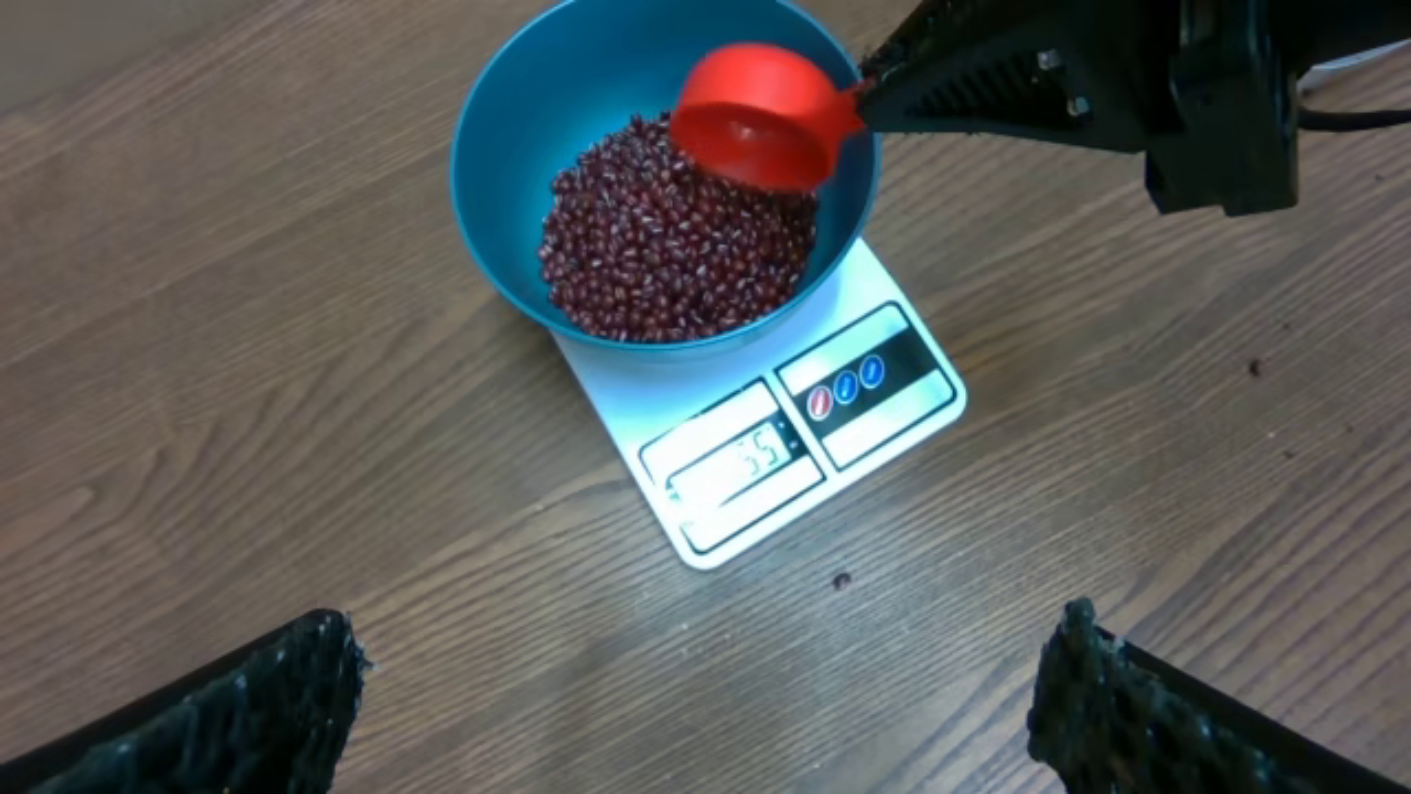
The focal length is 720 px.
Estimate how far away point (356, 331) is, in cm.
37.5
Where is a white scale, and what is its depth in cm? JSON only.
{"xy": [752, 428], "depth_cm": 32.7}
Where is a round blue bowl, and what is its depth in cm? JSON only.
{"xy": [596, 65], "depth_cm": 32.2}
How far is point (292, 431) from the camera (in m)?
0.360
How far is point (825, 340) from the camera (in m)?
0.335
